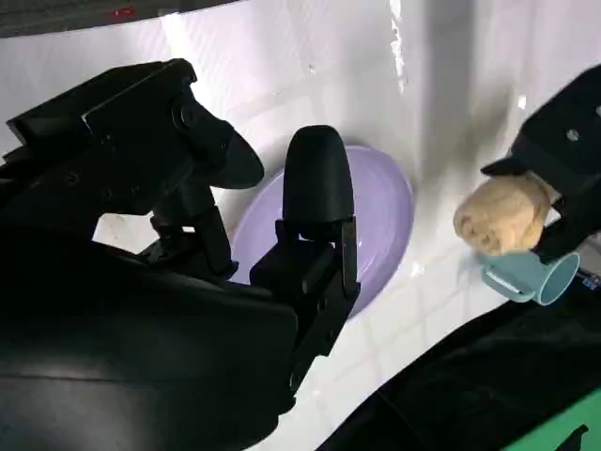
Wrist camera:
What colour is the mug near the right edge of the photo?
Light blue
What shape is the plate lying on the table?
Round
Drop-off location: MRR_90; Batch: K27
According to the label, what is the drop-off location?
MRR_90
Find the difference in distance from the camera, the spot at pixel <585, 362> versus the spot at pixel <413, 202>. (Unit: inches)
10.3 inches
what depth is the plate at <384, 215> at
(Unit: inches)
13.7 inches
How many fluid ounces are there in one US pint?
There are 16 US fluid ounces in one US pint.
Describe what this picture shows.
Black robot grippers are above a white surface with a purple dish and a light blue mug, and the one on the right is holding a tan, rounded item.
